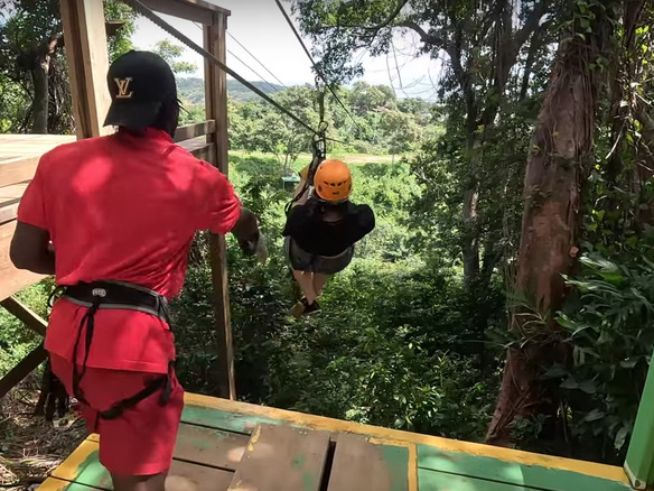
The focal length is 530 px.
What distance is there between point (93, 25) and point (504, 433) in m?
3.71

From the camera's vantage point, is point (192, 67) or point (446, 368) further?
point (192, 67)

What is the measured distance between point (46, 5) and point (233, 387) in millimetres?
8705

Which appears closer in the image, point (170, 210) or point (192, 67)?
point (170, 210)

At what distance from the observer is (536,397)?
388cm

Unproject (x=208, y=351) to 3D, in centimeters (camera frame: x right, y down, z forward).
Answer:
(-133, 119, 594)

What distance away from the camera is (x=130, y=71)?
1530 mm

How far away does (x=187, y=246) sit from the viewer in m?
1.73

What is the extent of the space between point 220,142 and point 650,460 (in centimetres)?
331

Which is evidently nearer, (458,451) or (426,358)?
(458,451)

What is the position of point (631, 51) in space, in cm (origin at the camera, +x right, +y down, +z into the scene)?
(206, -132, 372)

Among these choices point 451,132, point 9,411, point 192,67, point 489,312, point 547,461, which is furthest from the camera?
point 192,67

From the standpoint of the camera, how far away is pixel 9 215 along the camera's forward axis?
2.25 meters

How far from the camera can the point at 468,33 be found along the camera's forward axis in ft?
23.2

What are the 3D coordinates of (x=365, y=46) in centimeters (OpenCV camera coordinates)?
(81, -420, 1131)

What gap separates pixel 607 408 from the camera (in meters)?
3.15

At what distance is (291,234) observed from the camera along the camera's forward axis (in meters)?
3.53

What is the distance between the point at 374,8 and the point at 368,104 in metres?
13.8

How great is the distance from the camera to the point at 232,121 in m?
24.8

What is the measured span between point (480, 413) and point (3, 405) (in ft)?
17.1

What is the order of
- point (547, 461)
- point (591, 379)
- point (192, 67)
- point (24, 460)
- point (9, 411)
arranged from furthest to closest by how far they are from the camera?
1. point (192, 67)
2. point (9, 411)
3. point (24, 460)
4. point (591, 379)
5. point (547, 461)

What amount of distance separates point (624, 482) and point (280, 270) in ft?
16.4

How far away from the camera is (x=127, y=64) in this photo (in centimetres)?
153
